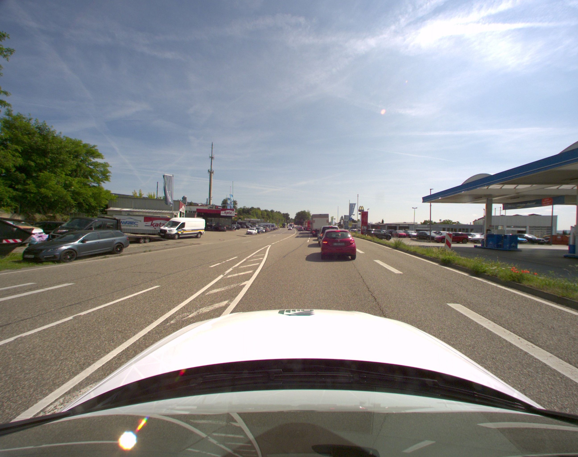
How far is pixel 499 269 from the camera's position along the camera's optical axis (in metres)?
6.38

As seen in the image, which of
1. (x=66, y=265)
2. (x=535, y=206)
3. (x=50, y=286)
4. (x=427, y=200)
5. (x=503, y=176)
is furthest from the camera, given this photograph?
(x=427, y=200)

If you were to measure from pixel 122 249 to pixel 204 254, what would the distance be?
560cm

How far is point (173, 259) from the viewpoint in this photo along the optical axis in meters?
11.2

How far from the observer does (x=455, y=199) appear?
23.8 meters

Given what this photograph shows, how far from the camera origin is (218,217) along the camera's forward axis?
52.5m

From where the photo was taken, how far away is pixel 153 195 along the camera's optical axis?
59.9m

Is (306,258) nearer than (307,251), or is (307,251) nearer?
(306,258)

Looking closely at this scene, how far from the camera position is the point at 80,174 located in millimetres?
24562

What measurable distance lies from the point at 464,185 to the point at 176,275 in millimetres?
22562

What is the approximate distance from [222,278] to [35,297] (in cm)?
423

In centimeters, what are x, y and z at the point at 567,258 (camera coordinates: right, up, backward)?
(1739, -193, -1369)

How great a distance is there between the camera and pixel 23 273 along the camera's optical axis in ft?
26.4

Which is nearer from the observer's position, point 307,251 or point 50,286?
point 50,286

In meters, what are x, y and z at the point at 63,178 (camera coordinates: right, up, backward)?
(-23.83, 4.95, -22.43)

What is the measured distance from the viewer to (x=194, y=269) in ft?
27.1

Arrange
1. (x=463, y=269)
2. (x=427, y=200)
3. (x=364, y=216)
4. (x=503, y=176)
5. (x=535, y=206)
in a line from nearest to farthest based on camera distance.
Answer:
(x=463, y=269), (x=503, y=176), (x=535, y=206), (x=427, y=200), (x=364, y=216)

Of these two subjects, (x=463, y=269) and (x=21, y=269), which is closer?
(x=463, y=269)

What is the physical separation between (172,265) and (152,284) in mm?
3497

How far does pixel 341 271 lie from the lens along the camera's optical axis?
755 cm

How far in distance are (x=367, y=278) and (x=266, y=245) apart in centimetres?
1380

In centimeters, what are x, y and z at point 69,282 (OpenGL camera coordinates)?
(-671, -163, -647)

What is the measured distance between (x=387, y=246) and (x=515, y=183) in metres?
9.60
